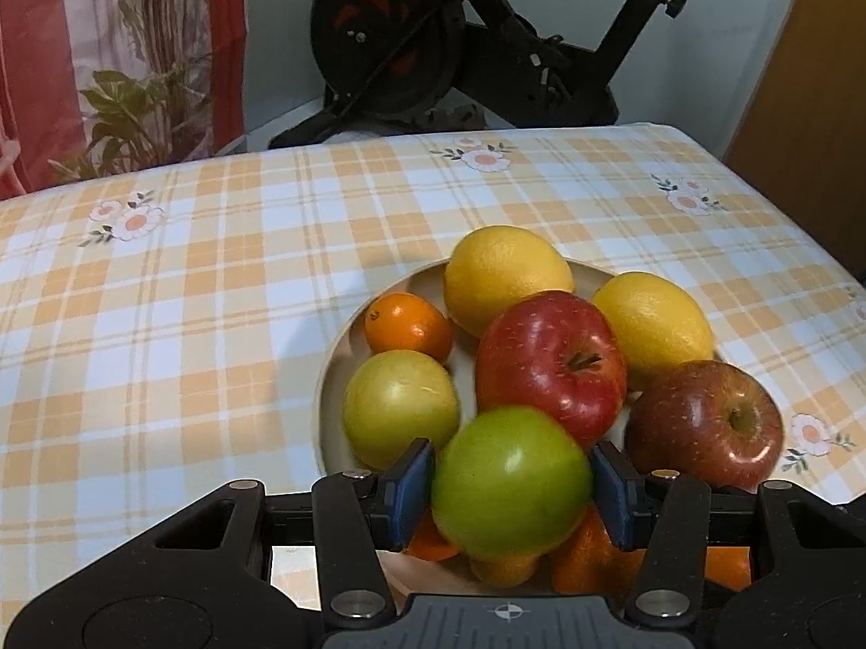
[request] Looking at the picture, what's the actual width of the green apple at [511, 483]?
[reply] About 4.0 cm
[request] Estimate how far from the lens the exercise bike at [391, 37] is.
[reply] About 108.7 cm
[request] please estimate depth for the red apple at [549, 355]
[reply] About 18.0 cm
